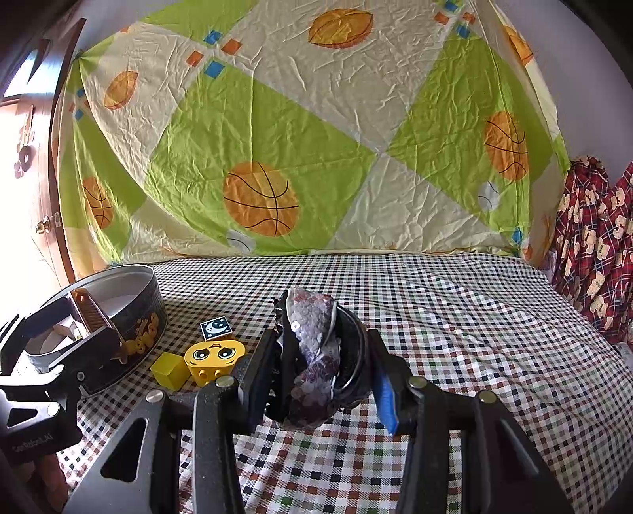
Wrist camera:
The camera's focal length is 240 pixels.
Operator: How far from the surface at (420, 381) is the surface at (126, 371)?
Robot: ~29.1 cm
Operator: How far off is the surface at (272, 116) from whoever took this picture?
Robot: ~38.6 cm
Operator: which one closer to camera, the surface at (420, 381) or the surface at (418, 232)?
Robot: the surface at (420, 381)
